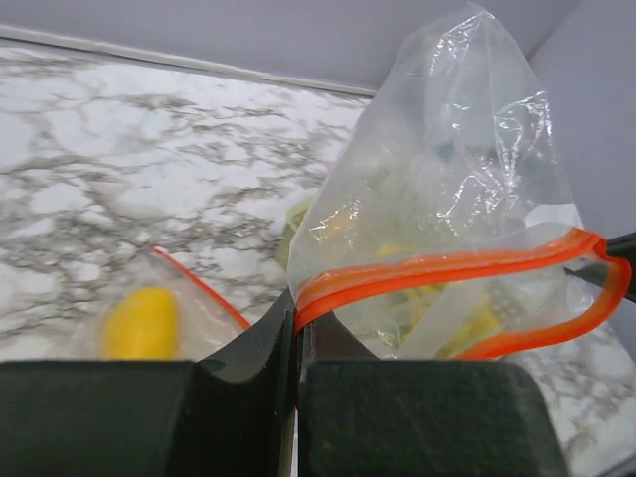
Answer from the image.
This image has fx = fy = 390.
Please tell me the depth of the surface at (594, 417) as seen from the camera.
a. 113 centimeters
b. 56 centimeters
b
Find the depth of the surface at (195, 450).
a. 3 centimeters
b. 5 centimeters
a
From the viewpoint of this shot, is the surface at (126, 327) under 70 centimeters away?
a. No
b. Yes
b
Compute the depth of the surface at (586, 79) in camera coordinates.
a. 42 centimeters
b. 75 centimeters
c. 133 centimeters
b
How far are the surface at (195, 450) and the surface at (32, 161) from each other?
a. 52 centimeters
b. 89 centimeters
a
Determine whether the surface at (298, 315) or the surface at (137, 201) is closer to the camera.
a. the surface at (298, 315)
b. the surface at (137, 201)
a
